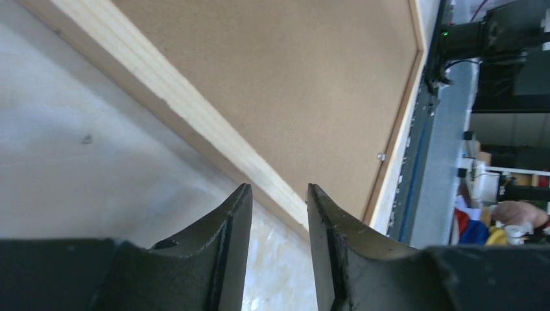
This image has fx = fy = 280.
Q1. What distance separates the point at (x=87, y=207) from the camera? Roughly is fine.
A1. About 0.11 metres from the camera.

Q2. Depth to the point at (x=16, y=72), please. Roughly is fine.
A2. It's 0.09 metres away.

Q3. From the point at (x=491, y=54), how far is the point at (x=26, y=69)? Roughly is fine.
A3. Somewhere around 0.58 metres.

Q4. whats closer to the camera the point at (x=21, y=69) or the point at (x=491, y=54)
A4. I'd say the point at (x=21, y=69).

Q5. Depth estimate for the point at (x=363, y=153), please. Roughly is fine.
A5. 0.29 metres.

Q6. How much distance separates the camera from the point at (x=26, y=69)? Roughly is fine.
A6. 0.09 metres.

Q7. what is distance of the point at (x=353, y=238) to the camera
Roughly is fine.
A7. I'd say 0.08 metres.

